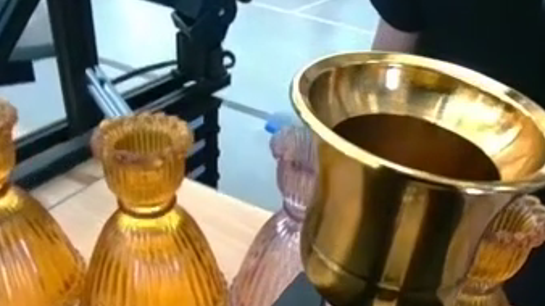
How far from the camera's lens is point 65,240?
0.823ft

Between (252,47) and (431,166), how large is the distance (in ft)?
11.28

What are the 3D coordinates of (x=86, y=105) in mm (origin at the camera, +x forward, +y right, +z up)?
(611, -211, 53)

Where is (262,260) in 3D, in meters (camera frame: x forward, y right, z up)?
(0.230, -0.005, -0.048)

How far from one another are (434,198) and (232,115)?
102.16 inches

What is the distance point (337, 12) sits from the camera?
3.84 meters

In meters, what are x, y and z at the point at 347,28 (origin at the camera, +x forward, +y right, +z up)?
(3.780, 0.536, 0.877)

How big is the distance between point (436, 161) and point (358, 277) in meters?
0.03

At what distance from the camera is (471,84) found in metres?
0.08

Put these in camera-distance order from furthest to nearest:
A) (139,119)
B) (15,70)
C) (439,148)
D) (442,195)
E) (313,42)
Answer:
1. (313,42)
2. (15,70)
3. (139,119)
4. (439,148)
5. (442,195)

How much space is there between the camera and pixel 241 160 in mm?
2255

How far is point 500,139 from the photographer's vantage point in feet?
0.26

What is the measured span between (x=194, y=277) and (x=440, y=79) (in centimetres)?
17.1

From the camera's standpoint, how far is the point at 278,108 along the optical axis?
2713mm

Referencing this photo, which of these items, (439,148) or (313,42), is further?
(313,42)

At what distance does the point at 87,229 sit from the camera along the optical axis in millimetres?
291

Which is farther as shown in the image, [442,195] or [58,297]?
[58,297]

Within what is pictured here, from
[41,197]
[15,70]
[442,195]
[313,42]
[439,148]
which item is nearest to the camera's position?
[442,195]

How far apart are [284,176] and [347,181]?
0.472 ft

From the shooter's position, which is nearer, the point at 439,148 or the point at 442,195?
the point at 442,195

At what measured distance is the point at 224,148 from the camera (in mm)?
2324

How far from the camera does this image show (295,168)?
20.5 cm
